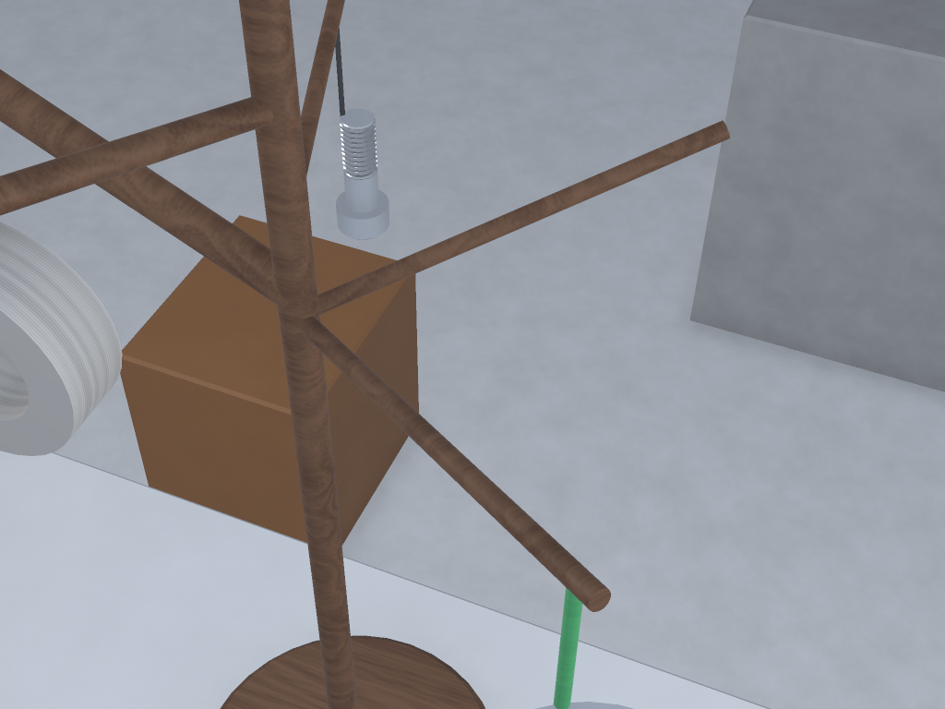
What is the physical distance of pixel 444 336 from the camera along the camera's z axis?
201.9cm

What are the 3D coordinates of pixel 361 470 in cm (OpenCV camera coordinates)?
(-14.6, 15.2, 171.4)

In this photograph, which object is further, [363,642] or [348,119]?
[363,642]

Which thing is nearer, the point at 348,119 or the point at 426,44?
the point at 348,119

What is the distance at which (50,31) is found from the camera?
263.1 cm

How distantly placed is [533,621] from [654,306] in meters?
0.627

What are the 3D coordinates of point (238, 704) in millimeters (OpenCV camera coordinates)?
(-103, 154, 575)

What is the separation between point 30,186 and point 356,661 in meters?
0.366

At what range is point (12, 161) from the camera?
2324 mm

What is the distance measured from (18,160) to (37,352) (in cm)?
220.7

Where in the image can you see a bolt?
[361, 179]

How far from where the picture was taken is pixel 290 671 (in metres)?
0.587

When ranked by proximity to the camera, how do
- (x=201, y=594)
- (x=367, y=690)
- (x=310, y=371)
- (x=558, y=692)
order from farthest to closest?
(x=201, y=594), (x=367, y=690), (x=310, y=371), (x=558, y=692)

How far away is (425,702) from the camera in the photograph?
0.577 meters

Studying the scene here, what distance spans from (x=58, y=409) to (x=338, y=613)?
0.693 ft

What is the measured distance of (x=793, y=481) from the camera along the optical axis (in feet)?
5.973

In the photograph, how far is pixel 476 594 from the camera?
5.515ft

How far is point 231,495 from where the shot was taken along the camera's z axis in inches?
65.50
